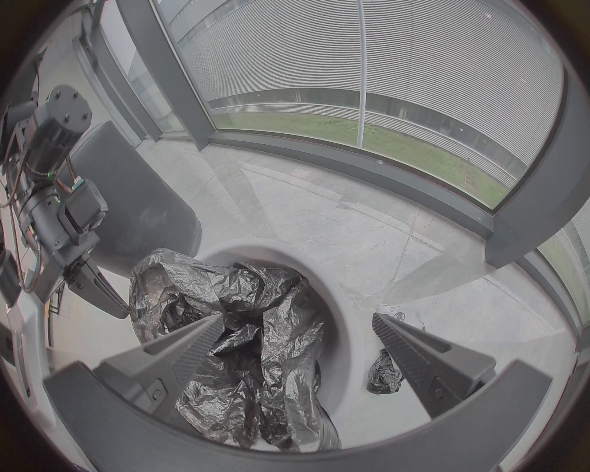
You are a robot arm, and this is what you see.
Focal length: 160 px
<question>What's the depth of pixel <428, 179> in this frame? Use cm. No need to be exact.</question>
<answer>39 centimetres</answer>
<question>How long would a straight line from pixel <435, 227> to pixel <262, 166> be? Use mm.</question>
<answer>639 millimetres</answer>
